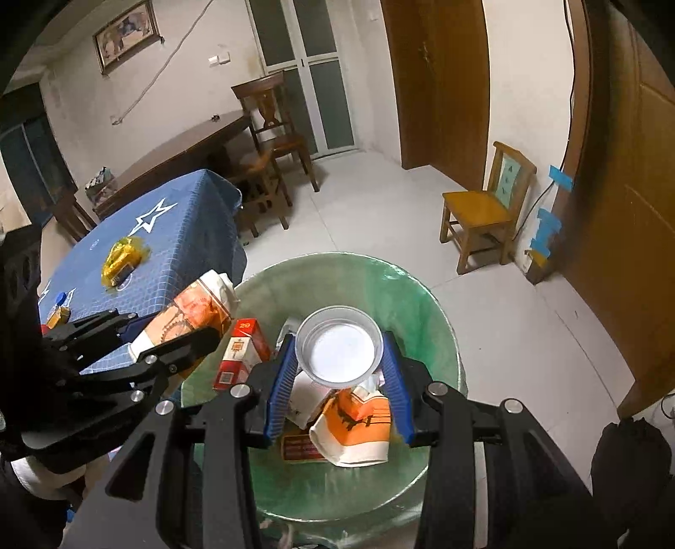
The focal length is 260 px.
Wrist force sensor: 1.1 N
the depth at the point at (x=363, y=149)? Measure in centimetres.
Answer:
Roughly 222.9 centimeters.
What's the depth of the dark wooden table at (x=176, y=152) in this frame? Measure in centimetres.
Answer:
Roughly 88.9 centimeters.
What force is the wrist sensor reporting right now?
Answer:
1.1 N
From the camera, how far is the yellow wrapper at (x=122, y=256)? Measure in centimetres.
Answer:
Roughly 30.1 centimeters.
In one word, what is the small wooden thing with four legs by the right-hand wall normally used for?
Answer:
Sitting
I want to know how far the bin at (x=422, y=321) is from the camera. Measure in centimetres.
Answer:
Roughly 21.8 centimeters.
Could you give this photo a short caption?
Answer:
Gripper holding a round container over rubbish
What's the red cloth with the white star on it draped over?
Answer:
A table, but the cloth is blue.
